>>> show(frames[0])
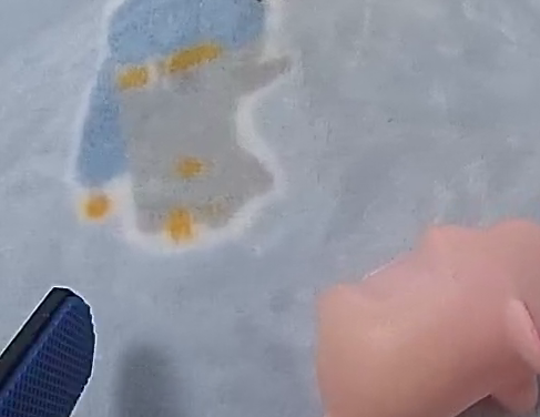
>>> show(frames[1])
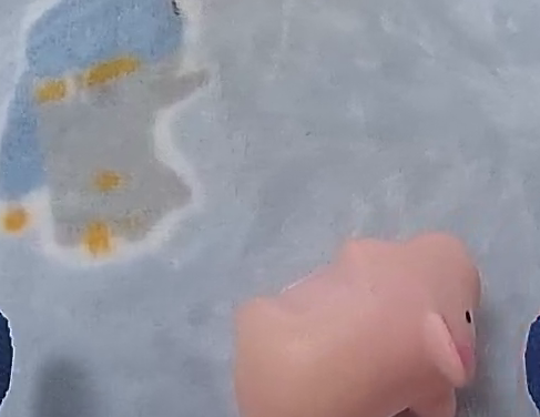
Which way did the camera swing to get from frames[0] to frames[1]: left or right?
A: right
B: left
A
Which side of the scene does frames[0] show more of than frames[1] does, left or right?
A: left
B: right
A
